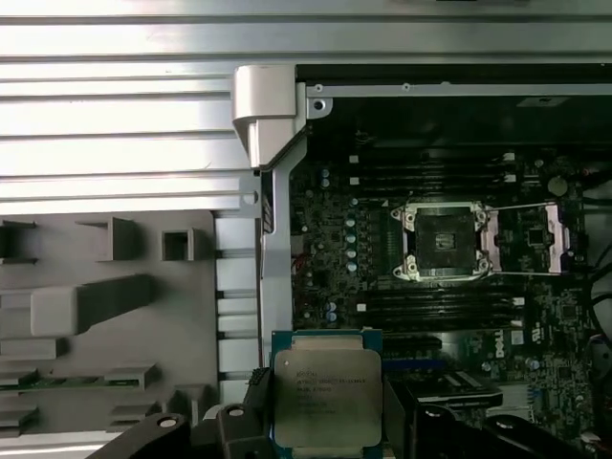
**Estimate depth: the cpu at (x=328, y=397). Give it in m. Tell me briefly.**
0.149 meters or so.

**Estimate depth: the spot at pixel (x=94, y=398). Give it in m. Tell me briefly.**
0.357 meters or so.

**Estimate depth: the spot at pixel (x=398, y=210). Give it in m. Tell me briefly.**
0.363 meters or so.

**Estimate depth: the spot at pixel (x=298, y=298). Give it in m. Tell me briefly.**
0.352 meters or so.

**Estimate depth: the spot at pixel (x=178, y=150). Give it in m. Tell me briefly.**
0.375 meters or so.

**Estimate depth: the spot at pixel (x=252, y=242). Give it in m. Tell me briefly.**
0.374 meters or so.

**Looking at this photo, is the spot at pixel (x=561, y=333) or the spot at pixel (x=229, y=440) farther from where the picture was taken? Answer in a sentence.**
My answer is the spot at pixel (x=561, y=333).

